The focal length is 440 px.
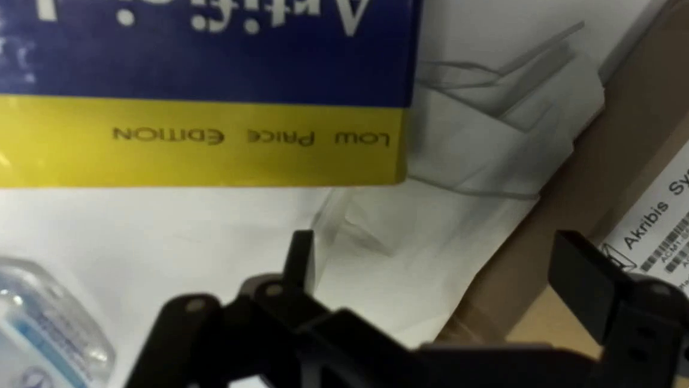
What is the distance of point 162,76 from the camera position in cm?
11.5

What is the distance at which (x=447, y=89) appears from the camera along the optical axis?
174 mm

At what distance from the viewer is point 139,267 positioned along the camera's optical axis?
0.586ft

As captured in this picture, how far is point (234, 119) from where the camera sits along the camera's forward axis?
0.123 m

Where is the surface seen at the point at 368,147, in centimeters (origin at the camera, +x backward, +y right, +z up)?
(-13.5, 0.7, 1.4)

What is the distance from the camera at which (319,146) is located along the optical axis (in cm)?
13.1

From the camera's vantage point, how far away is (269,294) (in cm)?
11.3

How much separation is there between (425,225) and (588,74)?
89mm

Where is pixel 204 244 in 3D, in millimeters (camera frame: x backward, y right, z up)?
(-181, -57, -21)

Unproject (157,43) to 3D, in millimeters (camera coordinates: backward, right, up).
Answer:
(-112, -47, 38)

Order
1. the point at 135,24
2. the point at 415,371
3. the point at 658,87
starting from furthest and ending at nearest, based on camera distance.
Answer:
1. the point at 658,87
2. the point at 135,24
3. the point at 415,371

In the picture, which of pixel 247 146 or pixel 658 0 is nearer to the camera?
pixel 247 146

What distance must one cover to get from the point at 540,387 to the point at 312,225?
0.383 ft

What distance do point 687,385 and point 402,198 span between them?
0.489 ft

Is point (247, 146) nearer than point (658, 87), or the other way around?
point (247, 146)

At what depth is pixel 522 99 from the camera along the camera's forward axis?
0.174 meters

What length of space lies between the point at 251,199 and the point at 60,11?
0.090 metres

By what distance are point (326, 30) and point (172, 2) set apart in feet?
0.128

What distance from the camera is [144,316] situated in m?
0.187

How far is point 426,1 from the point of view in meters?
0.164

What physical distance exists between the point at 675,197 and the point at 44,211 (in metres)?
0.231

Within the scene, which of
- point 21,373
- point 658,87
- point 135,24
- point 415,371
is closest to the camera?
point 415,371

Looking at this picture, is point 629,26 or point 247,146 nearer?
point 247,146
